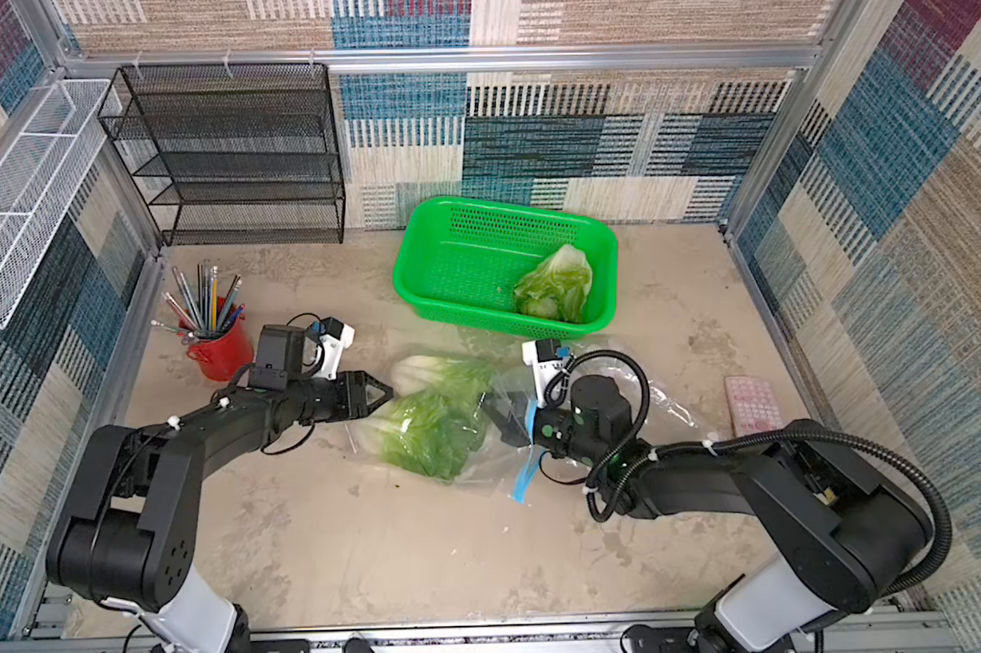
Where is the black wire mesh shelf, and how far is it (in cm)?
(219, 152), 110.8 cm
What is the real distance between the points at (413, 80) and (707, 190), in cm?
63.3
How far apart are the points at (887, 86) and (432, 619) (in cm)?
96.2
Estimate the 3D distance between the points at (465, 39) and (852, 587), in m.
0.834
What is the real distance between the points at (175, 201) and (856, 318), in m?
1.183
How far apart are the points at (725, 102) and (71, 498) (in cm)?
110.4
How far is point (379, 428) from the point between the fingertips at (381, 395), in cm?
6.6
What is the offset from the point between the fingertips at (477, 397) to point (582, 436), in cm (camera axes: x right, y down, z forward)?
11.3, 2.2, -14.5
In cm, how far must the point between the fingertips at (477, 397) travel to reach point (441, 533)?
19.6
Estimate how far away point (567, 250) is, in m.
1.088
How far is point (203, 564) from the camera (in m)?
0.838
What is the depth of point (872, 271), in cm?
88.7
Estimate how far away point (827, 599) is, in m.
0.477
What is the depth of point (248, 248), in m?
1.208
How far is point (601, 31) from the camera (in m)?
0.947
